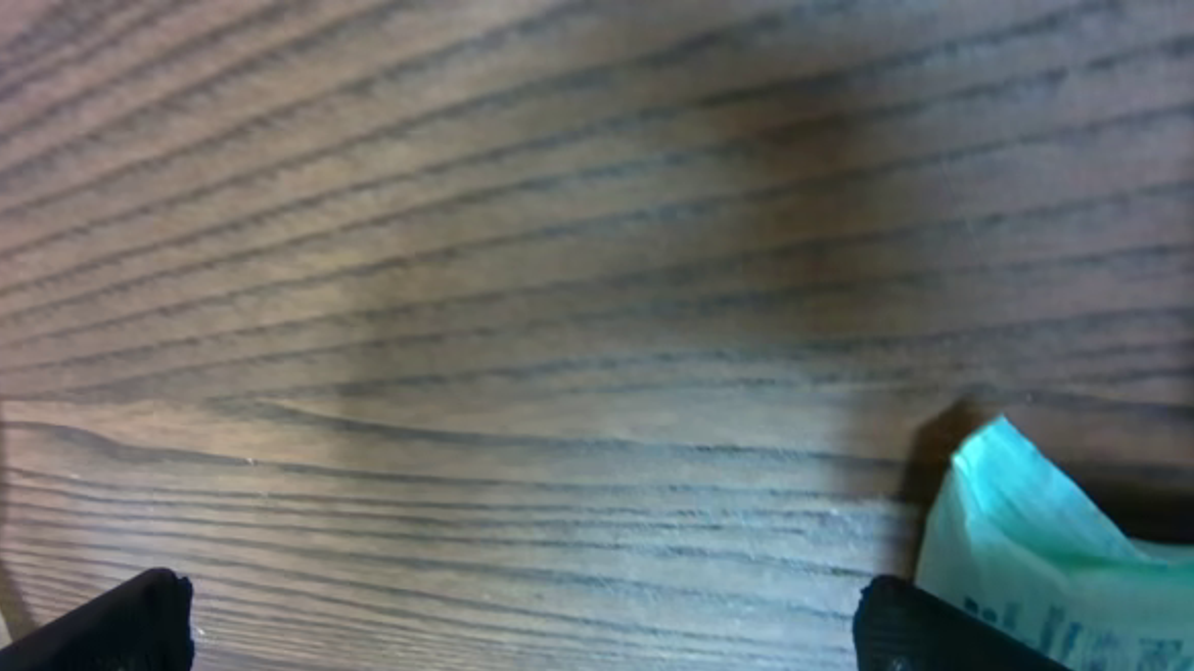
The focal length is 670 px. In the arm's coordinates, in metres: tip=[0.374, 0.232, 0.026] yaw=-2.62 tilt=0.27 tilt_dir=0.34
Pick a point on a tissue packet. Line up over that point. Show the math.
Tissue packet: at (1088, 592)
Where the gripper would land: (585, 489)
Gap right in the image ≈ 0.071 m
Gap up in the image ≈ 0.008 m (as if seen from straight overhead; perspective puts the point's pixel below the landing spot)
Image right, in the arm's axes = (cos(yaw), sin(yaw)) = (cos(-2.62), sin(-2.62)) = (-0.867, -0.498)
Image up, in the arm's axes = (-sin(yaw), cos(yaw)) = (0.498, -0.867)
Move = gap right · image right + gap up · image up = 0.071 · (-0.867, -0.498) + 0.008 · (0.498, -0.867) = (-0.058, -0.042) m
Target = tip + move = (0.374, 0.232) + (-0.058, -0.042) = (0.316, 0.190) m
Length of the move = √((-0.058)² + (-0.042)²) = 0.072 m
Lined up already (within 0.02 m)? 0.072 ≥ 0.02, so no
